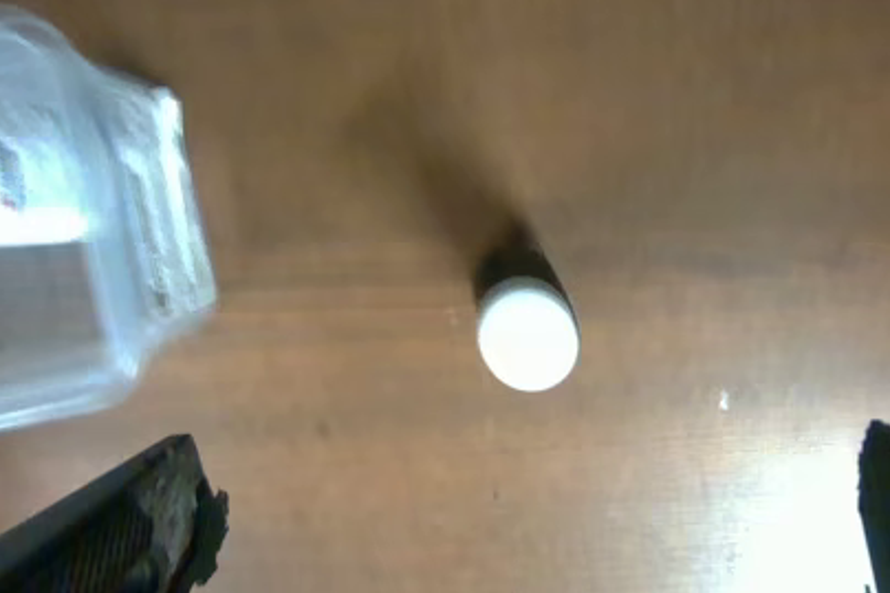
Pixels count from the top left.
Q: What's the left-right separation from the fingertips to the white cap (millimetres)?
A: right by 7
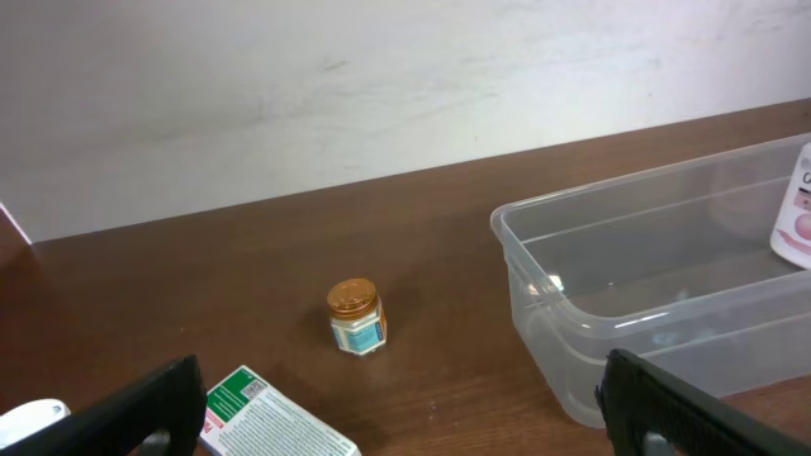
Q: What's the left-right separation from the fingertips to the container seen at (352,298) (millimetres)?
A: left by 42
